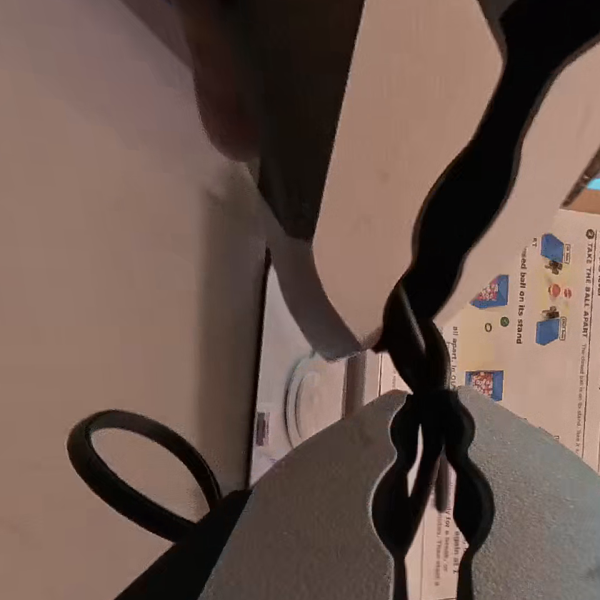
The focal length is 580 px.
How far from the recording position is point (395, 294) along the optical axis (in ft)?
0.416

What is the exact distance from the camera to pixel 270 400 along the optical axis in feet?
1.456

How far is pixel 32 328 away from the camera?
276 millimetres

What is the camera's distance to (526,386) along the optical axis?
0.367 metres

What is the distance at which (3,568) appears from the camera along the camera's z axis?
25.0cm

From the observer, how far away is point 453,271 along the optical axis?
0.126 metres

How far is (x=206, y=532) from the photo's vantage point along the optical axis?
8.7cm

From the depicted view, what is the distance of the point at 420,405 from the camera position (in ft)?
0.413
